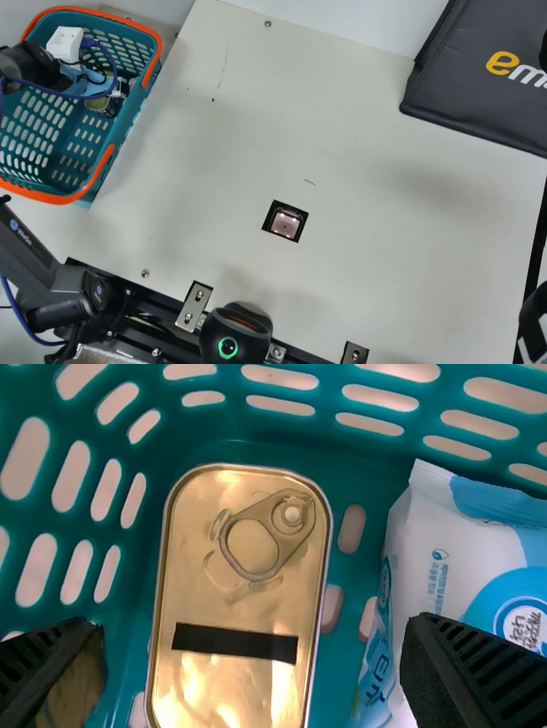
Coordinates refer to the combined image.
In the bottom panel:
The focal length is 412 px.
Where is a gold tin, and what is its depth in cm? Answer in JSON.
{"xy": [235, 708], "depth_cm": 14.1}
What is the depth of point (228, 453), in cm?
18.3
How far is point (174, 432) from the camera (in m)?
0.16
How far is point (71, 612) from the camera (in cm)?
14.6
